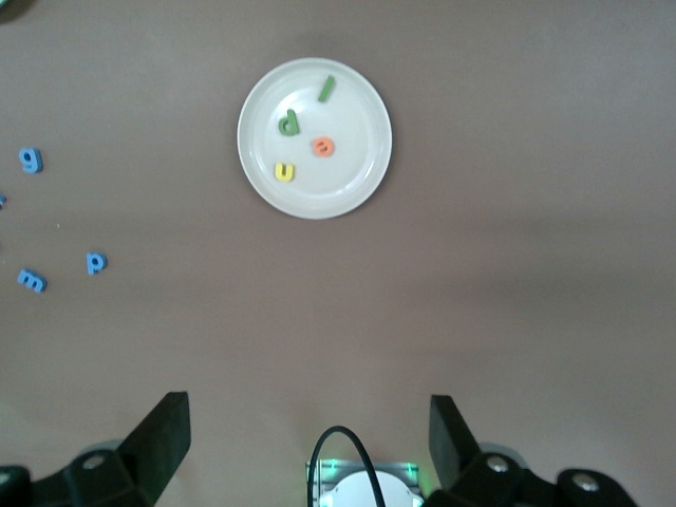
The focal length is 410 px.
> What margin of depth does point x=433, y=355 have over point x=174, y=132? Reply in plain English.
85 mm.
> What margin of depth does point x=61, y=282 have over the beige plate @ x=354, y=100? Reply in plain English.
110 mm.
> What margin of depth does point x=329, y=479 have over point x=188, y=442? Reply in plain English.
571 mm.
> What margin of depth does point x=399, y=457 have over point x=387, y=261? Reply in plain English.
109 mm.
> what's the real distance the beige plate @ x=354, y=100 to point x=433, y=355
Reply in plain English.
Around 394 mm, point to point.
